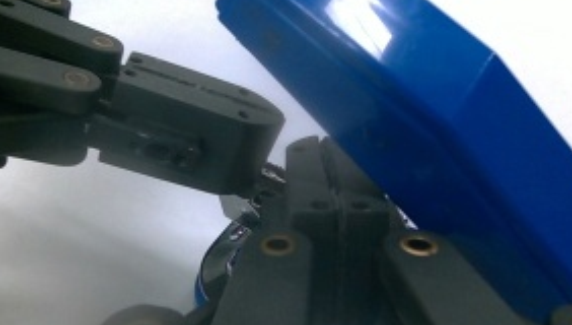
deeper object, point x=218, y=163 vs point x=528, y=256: point x=218, y=163
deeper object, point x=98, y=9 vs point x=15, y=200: point x=98, y=9
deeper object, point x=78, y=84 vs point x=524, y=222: point x=78, y=84
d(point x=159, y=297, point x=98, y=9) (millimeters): 263
